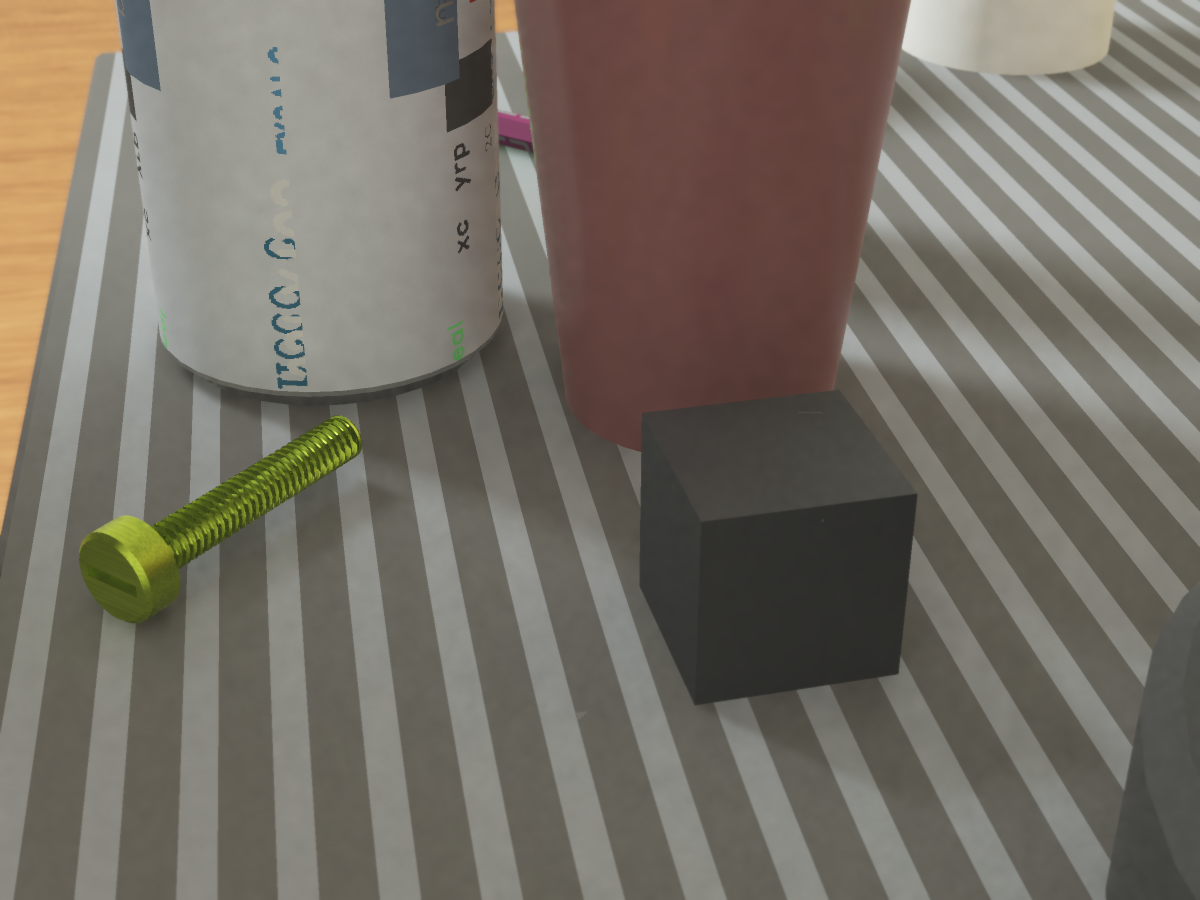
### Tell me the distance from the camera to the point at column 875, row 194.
About 0.416m

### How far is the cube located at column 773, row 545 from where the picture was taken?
About 0.242m

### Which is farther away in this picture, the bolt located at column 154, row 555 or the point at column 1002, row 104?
The point at column 1002, row 104

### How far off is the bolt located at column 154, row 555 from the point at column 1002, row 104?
About 0.287m

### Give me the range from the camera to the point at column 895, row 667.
About 0.258m

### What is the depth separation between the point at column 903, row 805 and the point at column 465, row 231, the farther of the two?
About 0.088m

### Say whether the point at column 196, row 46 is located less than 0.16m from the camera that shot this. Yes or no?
No

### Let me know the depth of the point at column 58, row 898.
About 0.220m

